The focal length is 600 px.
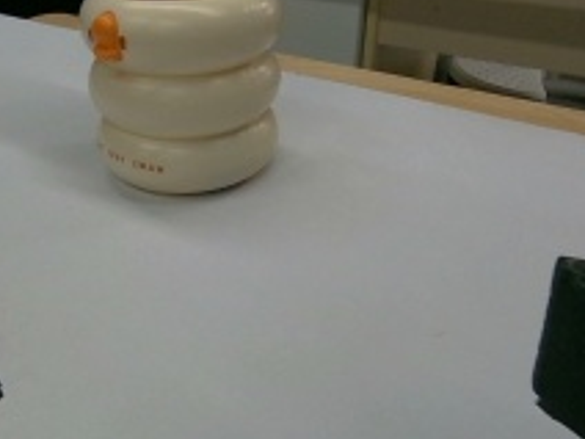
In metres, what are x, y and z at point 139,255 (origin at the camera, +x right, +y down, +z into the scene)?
(-0.071, 0.017, 0.272)

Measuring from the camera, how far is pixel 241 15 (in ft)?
0.921

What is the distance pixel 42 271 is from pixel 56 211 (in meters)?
0.053

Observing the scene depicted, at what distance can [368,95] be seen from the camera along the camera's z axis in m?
0.449

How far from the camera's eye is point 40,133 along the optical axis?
0.379 meters

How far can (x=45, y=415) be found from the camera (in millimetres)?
193

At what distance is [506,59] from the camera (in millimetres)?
1450

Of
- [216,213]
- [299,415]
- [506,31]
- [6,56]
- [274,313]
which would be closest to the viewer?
[299,415]

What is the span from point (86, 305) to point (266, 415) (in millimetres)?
92

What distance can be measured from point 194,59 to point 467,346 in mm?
169

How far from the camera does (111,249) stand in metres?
0.275

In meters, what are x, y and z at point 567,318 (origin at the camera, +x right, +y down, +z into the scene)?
(0.039, 0.014, 0.092)

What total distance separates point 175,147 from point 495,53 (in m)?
1.306

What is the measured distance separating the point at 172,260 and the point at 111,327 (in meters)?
0.049

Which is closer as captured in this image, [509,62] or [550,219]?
[550,219]

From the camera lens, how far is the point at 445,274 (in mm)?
272

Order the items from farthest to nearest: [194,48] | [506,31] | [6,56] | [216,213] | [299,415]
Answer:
[506,31] → [6,56] → [216,213] → [194,48] → [299,415]

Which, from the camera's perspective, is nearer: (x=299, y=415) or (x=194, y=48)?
(x=299, y=415)

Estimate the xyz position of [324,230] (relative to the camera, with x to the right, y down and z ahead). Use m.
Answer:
(0.014, 0.006, 0.297)

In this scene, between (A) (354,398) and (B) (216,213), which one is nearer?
(A) (354,398)

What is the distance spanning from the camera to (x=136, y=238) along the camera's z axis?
0.283 meters

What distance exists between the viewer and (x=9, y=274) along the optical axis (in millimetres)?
255

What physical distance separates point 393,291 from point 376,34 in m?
1.400
